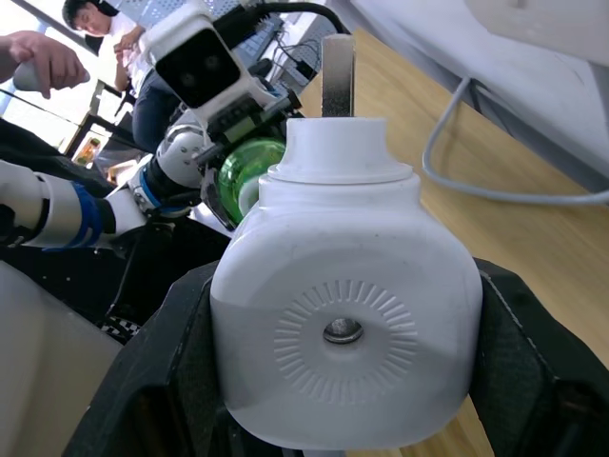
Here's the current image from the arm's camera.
Which one is closer to the lens, the surface at (253,93) or the surface at (319,417), in this image? Going with the surface at (319,417).
Looking at this photo, what's the depth of the surface at (234,344), in inches? Estimated at 3.0 in.
If I drew a straight line from the surface at (440,257) to the surface at (319,417), how long would it be, in inches? About 1.7 in apart.
closest to cam between the surface at (440,257) and the surface at (500,144)? That's the surface at (440,257).
Estimate the true distance between the surface at (234,344) and the surface at (253,93). Give it in inches. My estimate is 7.0 in.
The surface at (450,367) — depth, in inches? Somewhere near 3.0 in.
Between the surface at (562,330) and the surface at (500,144), how far is it, in inches? That's roughly 13.9 in.
